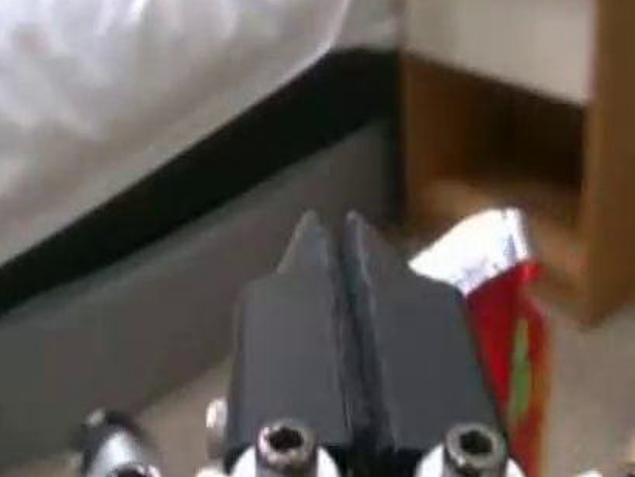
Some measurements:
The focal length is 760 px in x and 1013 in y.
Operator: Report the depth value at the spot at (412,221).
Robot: 1478 mm
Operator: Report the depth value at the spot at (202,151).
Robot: 1173 mm
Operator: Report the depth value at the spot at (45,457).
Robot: 1109 mm
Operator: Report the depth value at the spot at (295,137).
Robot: 1287 mm
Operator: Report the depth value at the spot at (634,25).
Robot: 1089 mm
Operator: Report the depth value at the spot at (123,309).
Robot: 1122 mm
